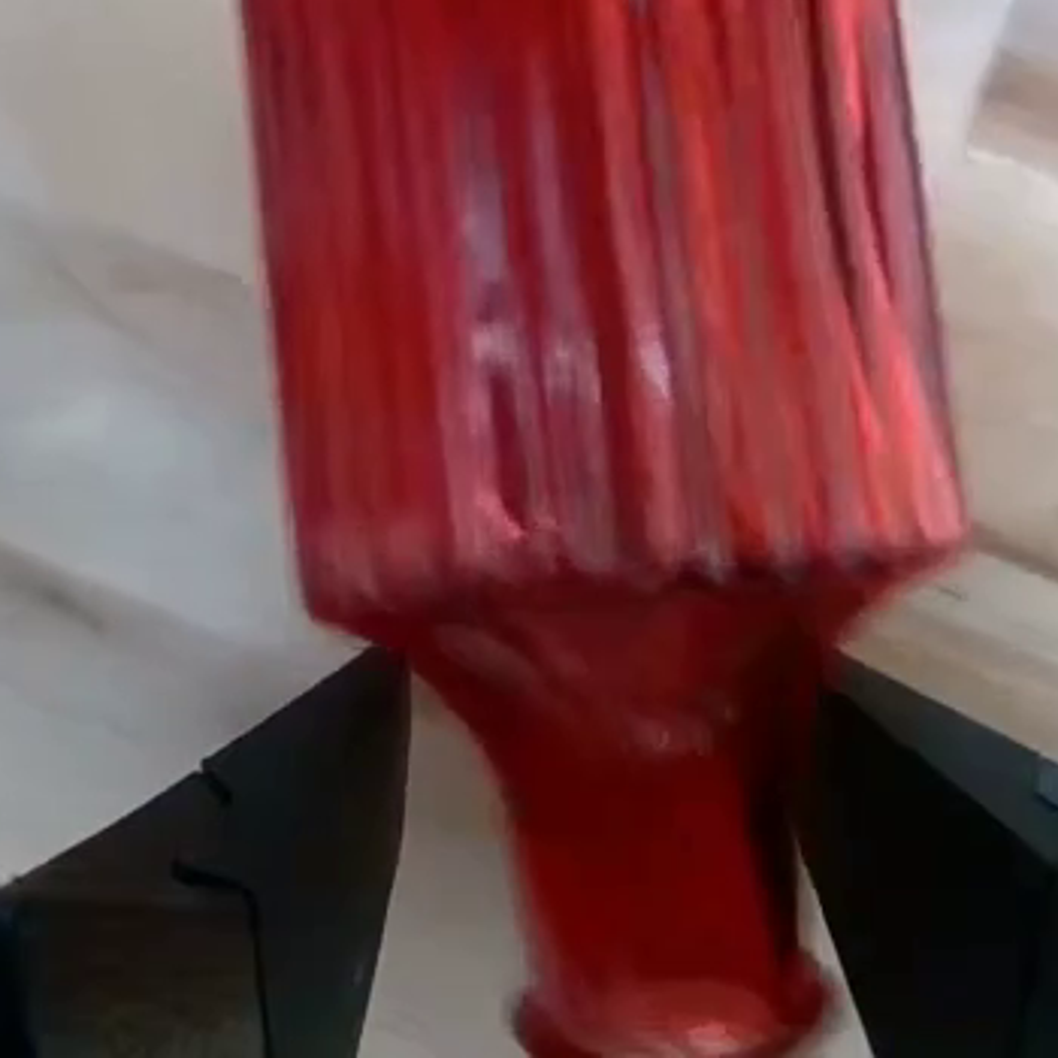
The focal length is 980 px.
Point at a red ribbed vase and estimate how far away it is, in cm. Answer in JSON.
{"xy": [606, 303], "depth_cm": 6.9}
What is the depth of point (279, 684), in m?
0.13
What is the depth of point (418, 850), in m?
0.12
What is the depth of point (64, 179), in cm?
13.2
